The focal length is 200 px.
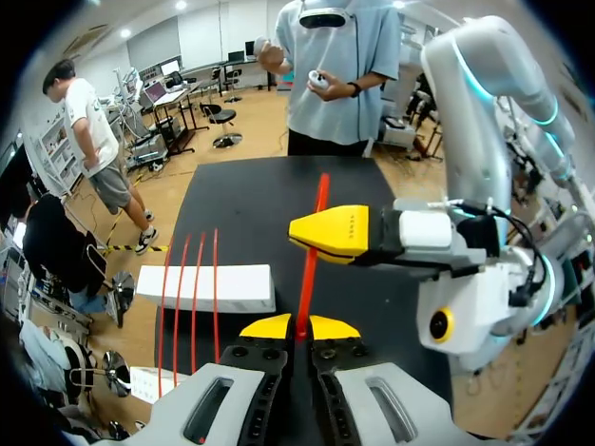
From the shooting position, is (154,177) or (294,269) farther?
(154,177)

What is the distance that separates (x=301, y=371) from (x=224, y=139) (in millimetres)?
2438

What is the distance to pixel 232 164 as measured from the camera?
0.685m

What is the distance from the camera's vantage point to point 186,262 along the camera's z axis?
1.476ft

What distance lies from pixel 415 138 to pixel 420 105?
25.77 inches

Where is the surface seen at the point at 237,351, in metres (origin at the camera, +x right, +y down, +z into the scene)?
(-0.022, 0.047, 0.060)

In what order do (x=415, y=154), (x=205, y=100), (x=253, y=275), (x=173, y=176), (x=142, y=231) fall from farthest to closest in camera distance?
(x=205, y=100), (x=415, y=154), (x=173, y=176), (x=142, y=231), (x=253, y=275)

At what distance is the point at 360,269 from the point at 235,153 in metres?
2.056

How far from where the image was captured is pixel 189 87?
1.758 m

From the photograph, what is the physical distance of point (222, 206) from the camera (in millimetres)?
564

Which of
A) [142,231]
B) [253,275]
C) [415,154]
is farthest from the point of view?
[415,154]

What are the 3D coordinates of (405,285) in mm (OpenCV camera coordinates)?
(263, 152, 425)

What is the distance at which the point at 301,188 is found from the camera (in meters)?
0.613

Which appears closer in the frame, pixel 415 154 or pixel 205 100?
pixel 415 154

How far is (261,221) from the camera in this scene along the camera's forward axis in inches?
21.06

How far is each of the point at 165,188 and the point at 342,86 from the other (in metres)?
1.973

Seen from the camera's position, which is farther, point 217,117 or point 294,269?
point 217,117

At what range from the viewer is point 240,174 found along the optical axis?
65.3cm

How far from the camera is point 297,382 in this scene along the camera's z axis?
0.300 meters

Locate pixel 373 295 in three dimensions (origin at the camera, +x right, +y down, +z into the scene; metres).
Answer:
(0.171, 0.164, 0.415)

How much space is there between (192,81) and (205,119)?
1.133 m

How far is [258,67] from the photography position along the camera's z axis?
3418mm

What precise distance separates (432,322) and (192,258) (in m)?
0.507
